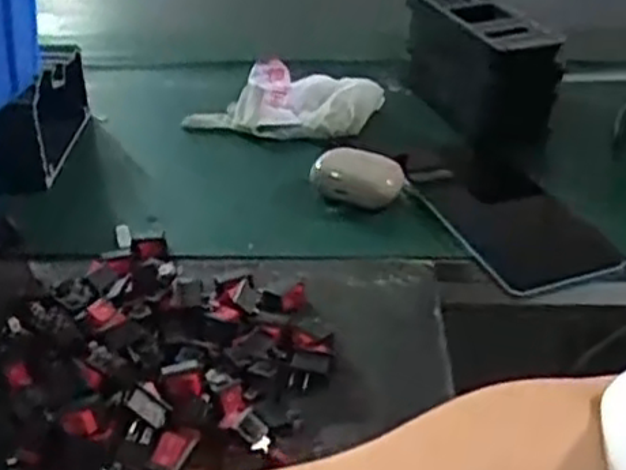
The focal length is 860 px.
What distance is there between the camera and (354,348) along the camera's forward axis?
1.463ft

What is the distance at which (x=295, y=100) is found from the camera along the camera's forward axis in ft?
2.145

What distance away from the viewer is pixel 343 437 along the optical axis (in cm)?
40.2

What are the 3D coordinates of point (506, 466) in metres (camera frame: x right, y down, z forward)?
(0.071, 0.085, 0.323)

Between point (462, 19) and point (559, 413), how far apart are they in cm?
36.7

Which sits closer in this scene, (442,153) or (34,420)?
(34,420)

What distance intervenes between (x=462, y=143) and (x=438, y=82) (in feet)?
0.231

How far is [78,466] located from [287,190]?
264 millimetres

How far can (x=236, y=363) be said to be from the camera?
0.412m

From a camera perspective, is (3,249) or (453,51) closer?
(3,249)

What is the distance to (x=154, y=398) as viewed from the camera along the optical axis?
0.382 meters

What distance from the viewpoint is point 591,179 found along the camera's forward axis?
1.952 feet

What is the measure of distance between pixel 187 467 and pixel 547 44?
0.405 meters

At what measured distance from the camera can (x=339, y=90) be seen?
644mm

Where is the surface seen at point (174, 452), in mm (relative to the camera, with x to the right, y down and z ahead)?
(-58, 91, 359)

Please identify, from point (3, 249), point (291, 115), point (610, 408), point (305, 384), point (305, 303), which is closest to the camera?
point (610, 408)

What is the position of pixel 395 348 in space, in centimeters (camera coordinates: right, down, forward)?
(4.3, 5.9, 45.5)

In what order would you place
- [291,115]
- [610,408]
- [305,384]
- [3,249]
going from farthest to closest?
[291,115]
[3,249]
[305,384]
[610,408]

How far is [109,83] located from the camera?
27.22 inches

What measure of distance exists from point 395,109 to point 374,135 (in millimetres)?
26

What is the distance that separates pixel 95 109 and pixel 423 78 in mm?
268

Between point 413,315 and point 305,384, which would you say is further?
point 413,315

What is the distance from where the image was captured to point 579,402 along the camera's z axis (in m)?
0.361
